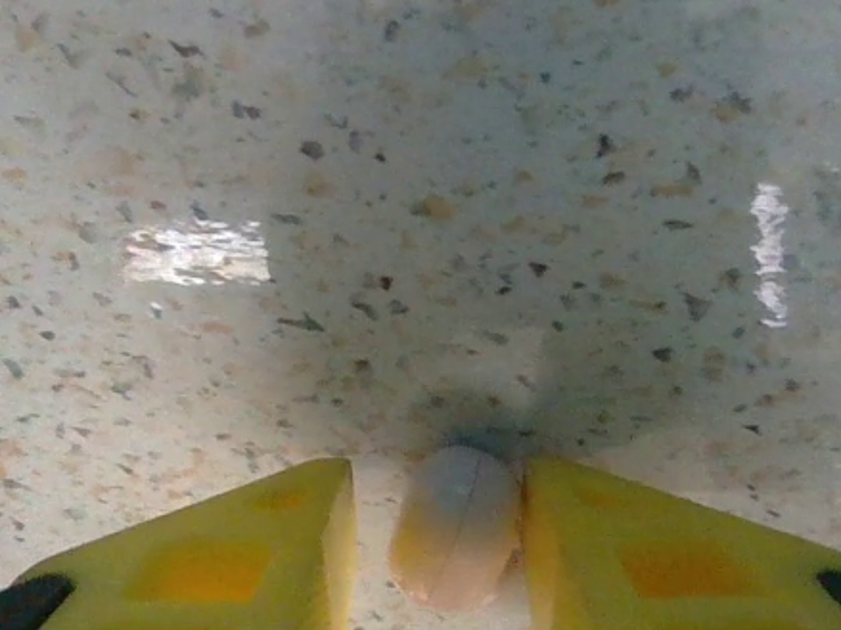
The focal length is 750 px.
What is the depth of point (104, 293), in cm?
9.0
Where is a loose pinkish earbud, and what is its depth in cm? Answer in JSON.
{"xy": [456, 523], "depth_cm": 8.8}
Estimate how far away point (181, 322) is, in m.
0.091
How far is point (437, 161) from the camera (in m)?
0.076
